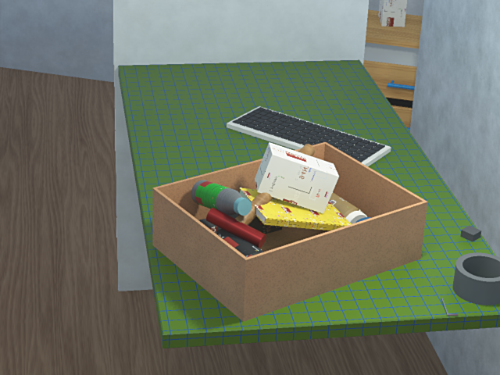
quick check: the keyboard @ (x=304, y=133) or the box @ (x=296, y=178) closer to cam?
Answer:
box
I'm wondering how far the spot at pixel (x=295, y=158) is from the book @ (x=295, y=214). Measure in metres. Digits only.
Answer:
0.10
What's the distance between the bottle @ (x=219, y=198) and the box @ (x=296, y=178), in metres? Digits only.
Answer:
0.15
Which is closer to the camera if you compare the spot at pixel (x=23, y=136) and the spot at pixel (x=295, y=158)?
Answer:
spot at pixel (x=295, y=158)
What's the range from the camera to the book @ (x=295, y=214), in metres? Digits only.
Answer:
2.04
Relative to the camera, is the spot at pixel (x=322, y=342) nearer than the spot at pixel (x=336, y=191)?
Answer:
no
